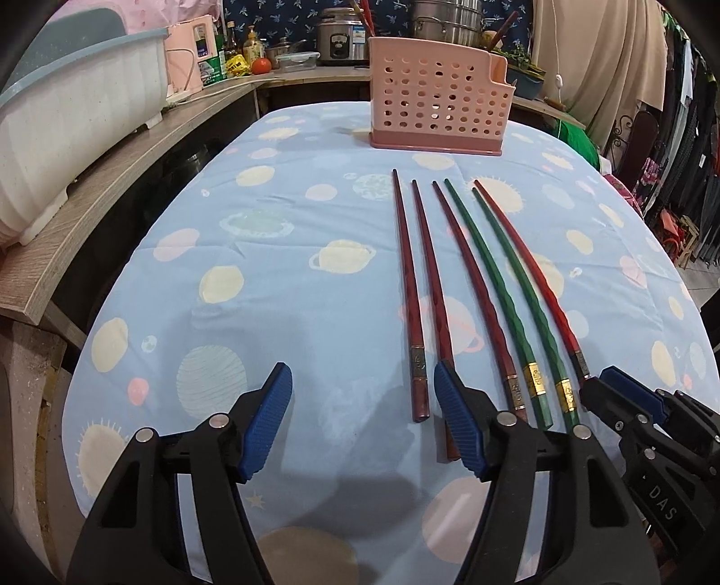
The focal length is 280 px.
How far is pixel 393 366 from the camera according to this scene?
5.62 inches

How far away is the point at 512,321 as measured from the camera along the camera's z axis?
0.508 feet

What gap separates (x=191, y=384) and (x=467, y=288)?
0.183 meters

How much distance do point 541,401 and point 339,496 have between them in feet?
0.380

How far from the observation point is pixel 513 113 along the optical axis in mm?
724

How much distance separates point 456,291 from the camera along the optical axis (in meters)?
0.174

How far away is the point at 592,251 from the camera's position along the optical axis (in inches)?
7.91

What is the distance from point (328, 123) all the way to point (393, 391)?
411 millimetres

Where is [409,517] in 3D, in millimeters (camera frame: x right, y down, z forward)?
(22, 103, 94)

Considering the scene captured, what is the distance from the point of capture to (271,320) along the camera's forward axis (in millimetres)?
160

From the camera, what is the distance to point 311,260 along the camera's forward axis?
19.0cm

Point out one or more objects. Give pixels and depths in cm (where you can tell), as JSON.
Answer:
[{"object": "wooden shelf", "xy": [89, 211]}, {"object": "white tub", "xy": [76, 148]}, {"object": "pink holder", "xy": [439, 102], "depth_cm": 26.3}, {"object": "tabletop", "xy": [278, 289], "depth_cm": 17.5}]

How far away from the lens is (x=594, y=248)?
205mm

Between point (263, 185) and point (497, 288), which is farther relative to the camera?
point (263, 185)

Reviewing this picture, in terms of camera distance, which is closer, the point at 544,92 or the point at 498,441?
the point at 498,441

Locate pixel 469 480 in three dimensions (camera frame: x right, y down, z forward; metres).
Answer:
(0.052, 0.091, 0.103)

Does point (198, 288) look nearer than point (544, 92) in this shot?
Yes

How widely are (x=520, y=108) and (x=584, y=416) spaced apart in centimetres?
101.4
